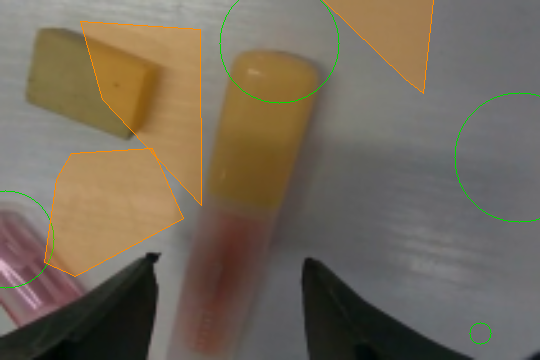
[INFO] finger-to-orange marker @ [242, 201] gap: 1 inch
